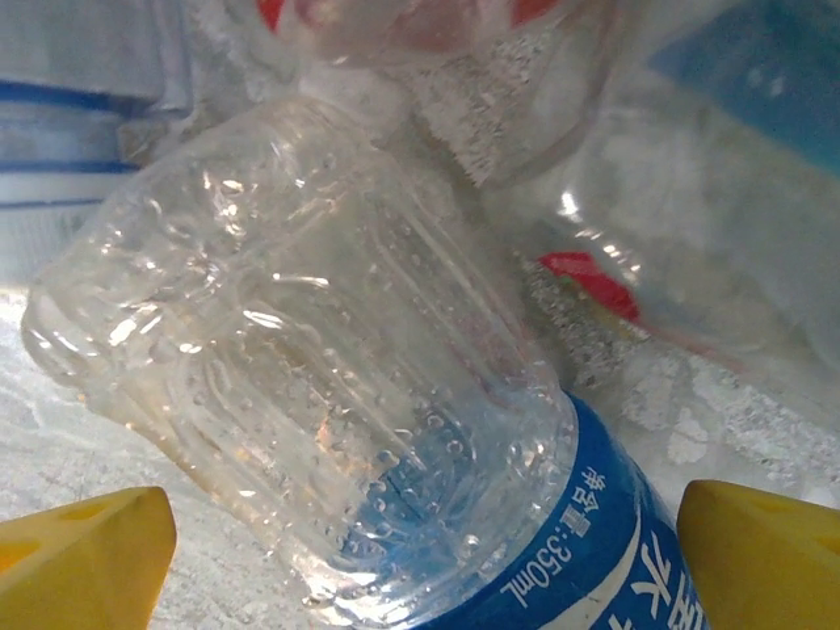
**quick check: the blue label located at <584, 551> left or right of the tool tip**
right

